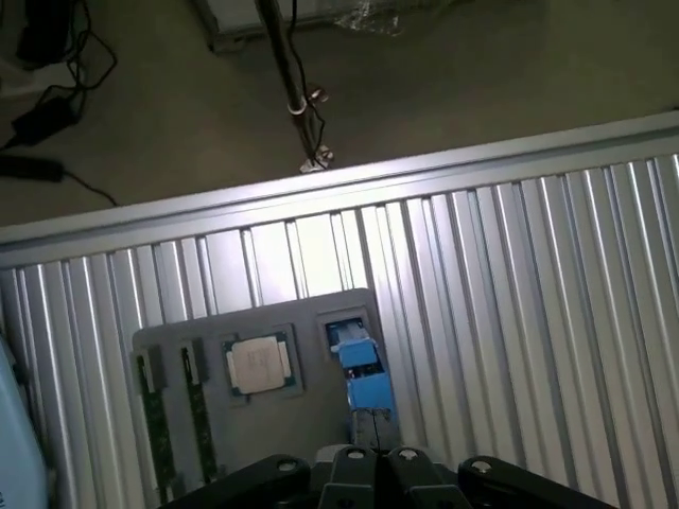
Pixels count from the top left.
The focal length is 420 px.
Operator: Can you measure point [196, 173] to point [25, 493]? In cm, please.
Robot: The Euclidean distance from point [196, 173] to point [25, 493] measures 99.1 cm.
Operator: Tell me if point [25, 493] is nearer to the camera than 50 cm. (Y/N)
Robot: Y.
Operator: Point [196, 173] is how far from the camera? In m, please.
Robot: Point [196, 173] lies at roughly 1.193 m from the camera.
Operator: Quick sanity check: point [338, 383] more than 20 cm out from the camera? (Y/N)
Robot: Y.
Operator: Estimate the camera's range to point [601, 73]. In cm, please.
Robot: Point [601, 73] lies at roughly 121.3 cm from the camera.
